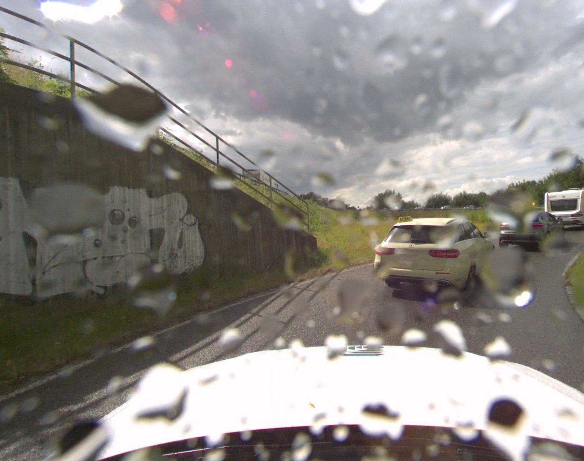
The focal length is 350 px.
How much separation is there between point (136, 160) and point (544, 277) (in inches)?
373

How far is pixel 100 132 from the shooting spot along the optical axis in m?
7.28

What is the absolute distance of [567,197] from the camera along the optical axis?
1909cm

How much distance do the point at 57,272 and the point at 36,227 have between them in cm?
80

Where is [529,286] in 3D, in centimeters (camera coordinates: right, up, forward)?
(490, -116, 642)

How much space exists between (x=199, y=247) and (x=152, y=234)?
1.30 metres

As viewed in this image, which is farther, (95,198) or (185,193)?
(185,193)

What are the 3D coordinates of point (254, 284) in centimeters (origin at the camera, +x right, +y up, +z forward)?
(-74, -118, 801)

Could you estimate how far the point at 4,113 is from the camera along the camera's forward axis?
6038 millimetres

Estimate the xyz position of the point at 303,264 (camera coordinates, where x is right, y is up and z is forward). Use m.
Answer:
(0.46, -1.06, 11.12)

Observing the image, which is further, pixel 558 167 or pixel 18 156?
pixel 558 167

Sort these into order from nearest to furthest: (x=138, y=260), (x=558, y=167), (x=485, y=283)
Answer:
(x=485, y=283)
(x=138, y=260)
(x=558, y=167)

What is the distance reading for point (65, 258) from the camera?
6648mm

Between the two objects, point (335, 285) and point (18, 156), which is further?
point (335, 285)

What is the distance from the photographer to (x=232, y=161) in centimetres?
1052

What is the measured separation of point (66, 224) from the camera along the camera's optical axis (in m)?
6.70

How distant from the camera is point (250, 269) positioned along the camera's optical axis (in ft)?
32.9

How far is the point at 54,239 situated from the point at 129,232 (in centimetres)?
136

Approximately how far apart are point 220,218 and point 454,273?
630 centimetres

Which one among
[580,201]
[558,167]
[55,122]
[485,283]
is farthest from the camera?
[558,167]

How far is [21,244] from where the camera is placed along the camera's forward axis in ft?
20.0

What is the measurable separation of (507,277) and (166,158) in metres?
8.45

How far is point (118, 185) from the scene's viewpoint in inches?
296
